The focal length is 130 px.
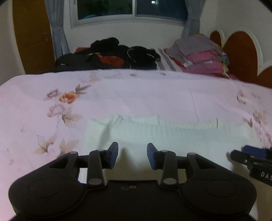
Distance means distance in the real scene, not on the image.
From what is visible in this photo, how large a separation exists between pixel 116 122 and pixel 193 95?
222mm

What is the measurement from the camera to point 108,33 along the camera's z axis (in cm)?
142.5

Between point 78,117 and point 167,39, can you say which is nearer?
point 78,117

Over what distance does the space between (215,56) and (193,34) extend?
64.5cm

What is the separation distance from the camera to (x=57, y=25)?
114.3 cm

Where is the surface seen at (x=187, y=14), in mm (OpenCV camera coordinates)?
(751, -1371, 1197)

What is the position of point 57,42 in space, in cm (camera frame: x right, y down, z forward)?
(-103.3, -99.4, 127.9)

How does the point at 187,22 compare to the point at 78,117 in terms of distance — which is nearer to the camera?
the point at 78,117

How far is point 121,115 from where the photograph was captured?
257 mm

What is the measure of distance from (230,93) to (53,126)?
20.99 inches

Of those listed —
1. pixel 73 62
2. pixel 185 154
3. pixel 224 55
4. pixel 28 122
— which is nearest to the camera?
pixel 185 154

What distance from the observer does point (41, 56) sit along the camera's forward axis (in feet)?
4.774

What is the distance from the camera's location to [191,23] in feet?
4.086

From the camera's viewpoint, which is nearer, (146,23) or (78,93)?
(78,93)

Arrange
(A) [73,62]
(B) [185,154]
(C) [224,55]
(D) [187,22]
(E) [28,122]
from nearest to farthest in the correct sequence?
(B) [185,154]
(E) [28,122]
(A) [73,62]
(C) [224,55]
(D) [187,22]

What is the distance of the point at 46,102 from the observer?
276 mm

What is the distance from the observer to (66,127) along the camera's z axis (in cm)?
23.2

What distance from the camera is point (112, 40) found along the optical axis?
1164 mm

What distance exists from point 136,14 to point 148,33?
1.053 feet

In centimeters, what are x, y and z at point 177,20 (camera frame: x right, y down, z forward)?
(63.0, -132.2, 132.9)

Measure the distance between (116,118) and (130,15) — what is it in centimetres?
170.4

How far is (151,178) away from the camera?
0.556ft

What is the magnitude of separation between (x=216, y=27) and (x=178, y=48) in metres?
0.820
